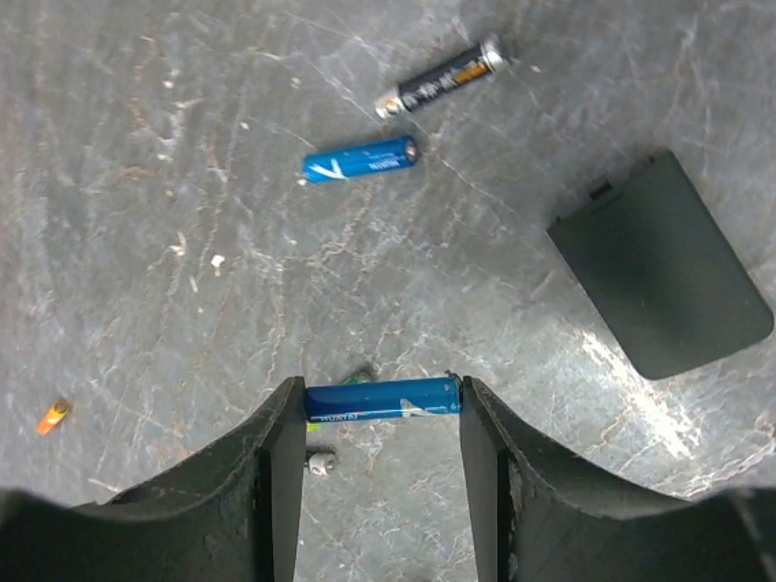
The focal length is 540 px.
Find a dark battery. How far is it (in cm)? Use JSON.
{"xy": [484, 60], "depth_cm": 14.6}
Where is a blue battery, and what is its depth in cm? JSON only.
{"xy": [396, 153], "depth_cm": 16.9}
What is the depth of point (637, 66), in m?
0.137
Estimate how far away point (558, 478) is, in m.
0.082
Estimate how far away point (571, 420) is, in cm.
18.2
